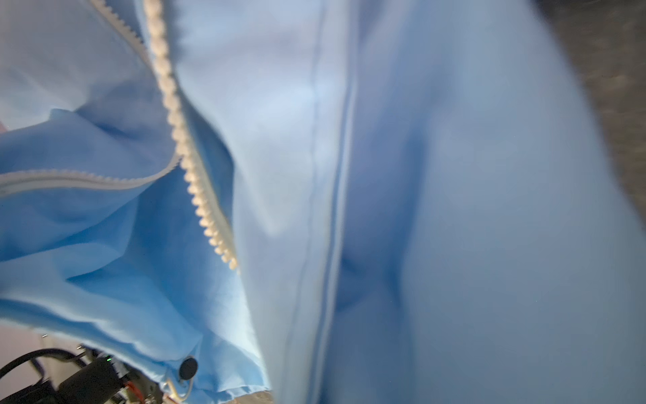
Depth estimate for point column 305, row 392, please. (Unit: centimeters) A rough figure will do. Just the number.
6
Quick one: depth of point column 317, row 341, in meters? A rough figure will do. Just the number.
0.08
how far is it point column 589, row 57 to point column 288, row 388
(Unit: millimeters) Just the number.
194
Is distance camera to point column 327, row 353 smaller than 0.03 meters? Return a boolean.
false
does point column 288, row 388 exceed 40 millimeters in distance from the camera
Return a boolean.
true
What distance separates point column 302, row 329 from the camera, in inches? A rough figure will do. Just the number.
4
